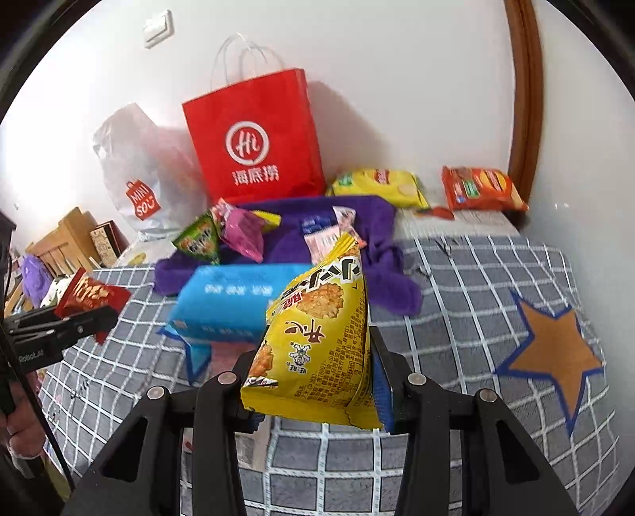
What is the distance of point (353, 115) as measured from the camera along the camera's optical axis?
42.1 cm

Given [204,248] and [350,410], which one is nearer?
[350,410]

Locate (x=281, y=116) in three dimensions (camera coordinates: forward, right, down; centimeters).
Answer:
(33.7, -6.6, -24.8)

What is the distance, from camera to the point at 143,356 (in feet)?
0.795

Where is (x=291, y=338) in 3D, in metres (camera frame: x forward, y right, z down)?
(0.084, -0.011, 0.024)

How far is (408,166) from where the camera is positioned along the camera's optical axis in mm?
479

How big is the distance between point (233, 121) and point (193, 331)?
34.5 centimetres

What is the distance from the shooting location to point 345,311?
9.6cm

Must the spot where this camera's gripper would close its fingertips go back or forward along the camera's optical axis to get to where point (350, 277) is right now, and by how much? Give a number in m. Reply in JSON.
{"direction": "back", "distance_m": 0.023}

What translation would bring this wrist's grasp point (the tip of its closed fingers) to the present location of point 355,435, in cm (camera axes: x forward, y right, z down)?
(3.8, 2.6, 9.9)

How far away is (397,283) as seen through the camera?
0.839 feet

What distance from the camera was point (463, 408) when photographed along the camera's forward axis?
0.064 meters

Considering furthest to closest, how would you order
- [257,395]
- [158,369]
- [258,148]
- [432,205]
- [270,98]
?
[432,205]
[258,148]
[270,98]
[158,369]
[257,395]

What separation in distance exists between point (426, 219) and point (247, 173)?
1.097ft

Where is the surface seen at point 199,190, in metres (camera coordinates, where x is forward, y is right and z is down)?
(0.464, -0.264, -0.172)

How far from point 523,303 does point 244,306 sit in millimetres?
323

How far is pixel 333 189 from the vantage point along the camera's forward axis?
1.434ft

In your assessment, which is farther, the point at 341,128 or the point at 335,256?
the point at 341,128

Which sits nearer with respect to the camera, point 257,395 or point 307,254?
point 257,395

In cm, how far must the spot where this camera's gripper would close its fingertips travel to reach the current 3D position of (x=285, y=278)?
11.7

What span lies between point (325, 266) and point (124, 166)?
0.508 m

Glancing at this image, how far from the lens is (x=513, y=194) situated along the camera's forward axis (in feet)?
1.247

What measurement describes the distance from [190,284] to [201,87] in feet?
1.479

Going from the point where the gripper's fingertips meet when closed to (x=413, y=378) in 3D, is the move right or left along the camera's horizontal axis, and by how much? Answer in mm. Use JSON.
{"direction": "right", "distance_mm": 31}

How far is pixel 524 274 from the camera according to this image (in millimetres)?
263

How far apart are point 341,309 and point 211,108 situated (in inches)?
16.92

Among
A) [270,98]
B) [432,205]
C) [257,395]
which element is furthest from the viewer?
[432,205]
